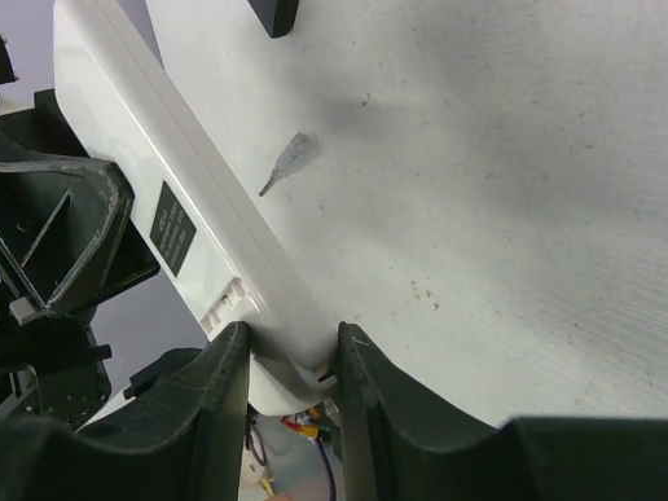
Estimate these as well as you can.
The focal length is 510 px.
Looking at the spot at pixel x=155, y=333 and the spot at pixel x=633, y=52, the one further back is the spot at pixel x=155, y=333.
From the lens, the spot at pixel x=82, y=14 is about 14.1 cm away.
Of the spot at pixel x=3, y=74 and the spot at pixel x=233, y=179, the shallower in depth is the spot at pixel x=233, y=179.
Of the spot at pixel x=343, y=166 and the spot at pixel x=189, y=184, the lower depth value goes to the spot at pixel x=189, y=184.
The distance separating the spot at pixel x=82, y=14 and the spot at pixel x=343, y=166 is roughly 17.3 cm.
